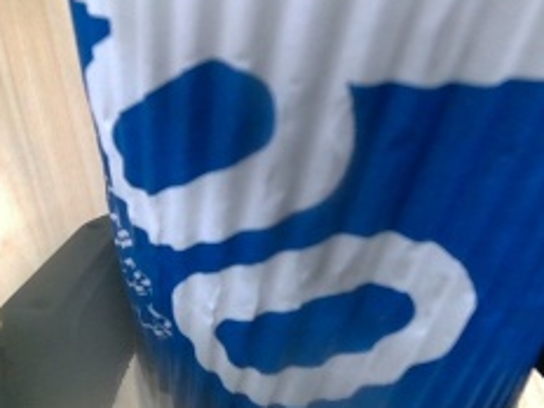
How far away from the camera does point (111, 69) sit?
49 millimetres

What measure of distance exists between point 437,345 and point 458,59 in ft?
0.106

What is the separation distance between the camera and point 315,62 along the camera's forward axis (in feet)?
0.134

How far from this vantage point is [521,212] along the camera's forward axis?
1.92 inches

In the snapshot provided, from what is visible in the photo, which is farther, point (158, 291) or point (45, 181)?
point (45, 181)

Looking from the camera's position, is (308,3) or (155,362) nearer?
(308,3)

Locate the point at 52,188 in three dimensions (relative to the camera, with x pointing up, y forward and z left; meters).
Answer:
(0.007, 0.218, 0.094)

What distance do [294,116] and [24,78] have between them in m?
0.223

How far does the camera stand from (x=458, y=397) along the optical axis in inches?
2.47

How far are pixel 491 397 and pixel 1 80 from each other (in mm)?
236

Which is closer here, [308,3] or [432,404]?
[308,3]

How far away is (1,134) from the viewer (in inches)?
8.76

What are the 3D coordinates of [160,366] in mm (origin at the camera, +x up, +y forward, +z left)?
(-22, 70, 15)

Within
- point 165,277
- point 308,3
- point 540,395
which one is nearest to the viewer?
point 308,3

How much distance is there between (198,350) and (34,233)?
0.580 ft

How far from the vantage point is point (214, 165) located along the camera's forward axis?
4.8cm

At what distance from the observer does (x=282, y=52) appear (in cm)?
4.1

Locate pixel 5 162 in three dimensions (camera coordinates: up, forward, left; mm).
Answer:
(18, 220, 115)

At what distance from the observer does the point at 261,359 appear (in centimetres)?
5.8

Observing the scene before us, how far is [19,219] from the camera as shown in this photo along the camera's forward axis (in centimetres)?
21.4

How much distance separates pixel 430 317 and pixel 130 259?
0.037m

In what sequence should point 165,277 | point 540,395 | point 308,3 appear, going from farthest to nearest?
point 540,395 → point 165,277 → point 308,3
